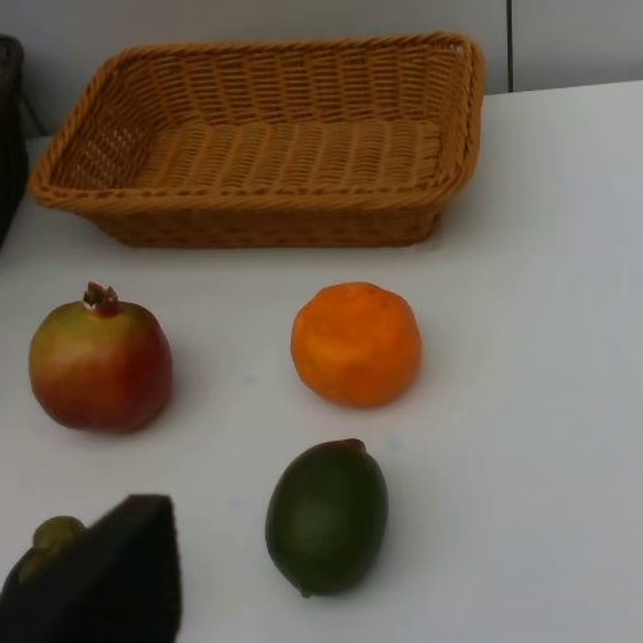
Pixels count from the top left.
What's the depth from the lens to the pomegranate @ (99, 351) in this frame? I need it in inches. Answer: approximately 16.7 in
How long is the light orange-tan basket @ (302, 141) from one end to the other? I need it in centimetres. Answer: approximately 30.0 cm
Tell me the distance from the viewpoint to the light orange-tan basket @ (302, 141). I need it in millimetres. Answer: approximately 653 mm
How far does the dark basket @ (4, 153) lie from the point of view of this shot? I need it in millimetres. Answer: approximately 614 mm
